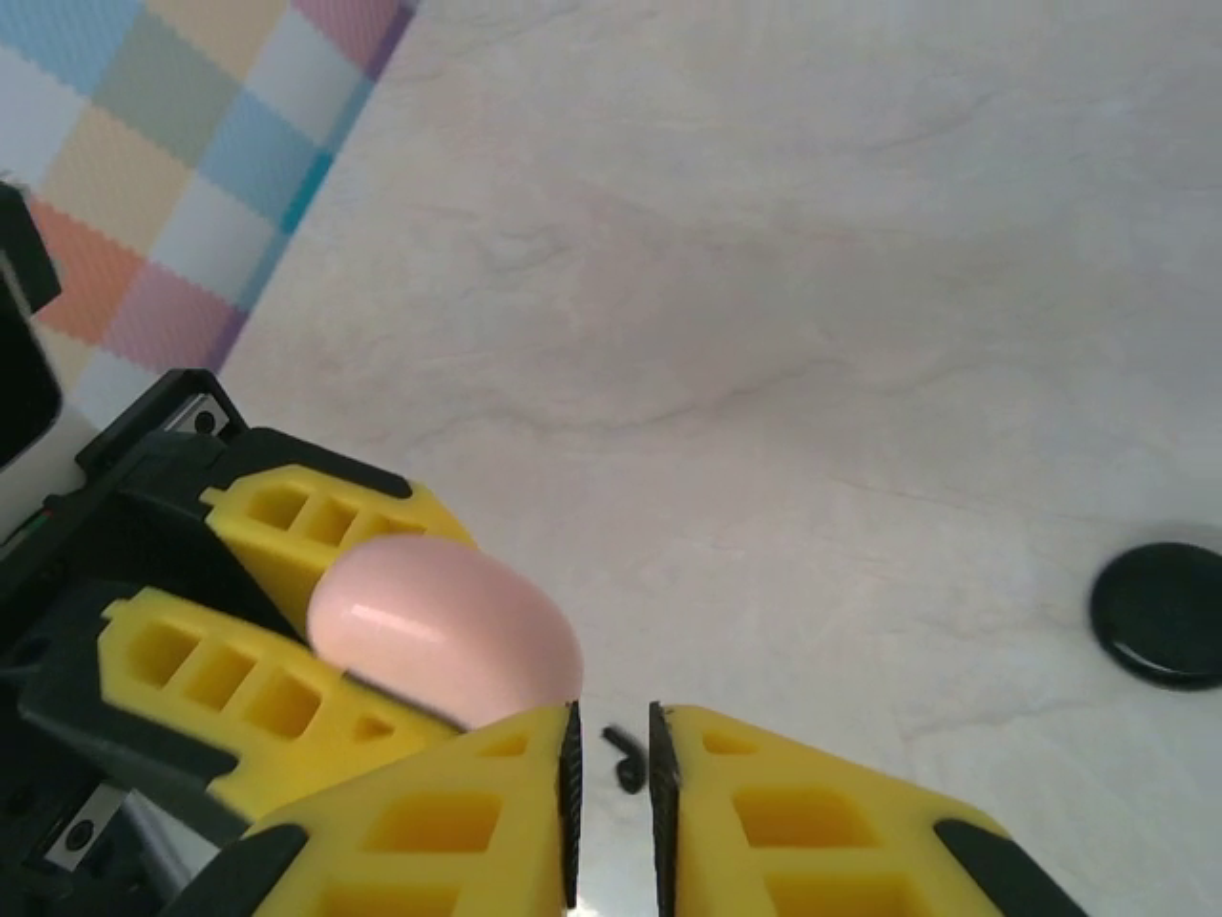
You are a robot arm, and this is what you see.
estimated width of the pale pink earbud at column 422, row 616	2.6 cm.
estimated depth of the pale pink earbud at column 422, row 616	11.7 cm.
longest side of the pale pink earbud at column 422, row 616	4.6 cm.
